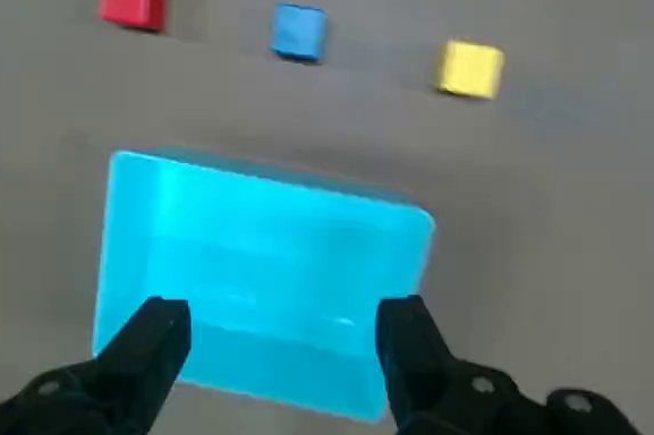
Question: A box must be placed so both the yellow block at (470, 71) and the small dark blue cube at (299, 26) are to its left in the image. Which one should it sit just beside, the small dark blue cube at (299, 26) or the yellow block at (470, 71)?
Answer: The yellow block

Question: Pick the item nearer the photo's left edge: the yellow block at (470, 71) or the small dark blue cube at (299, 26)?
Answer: The small dark blue cube

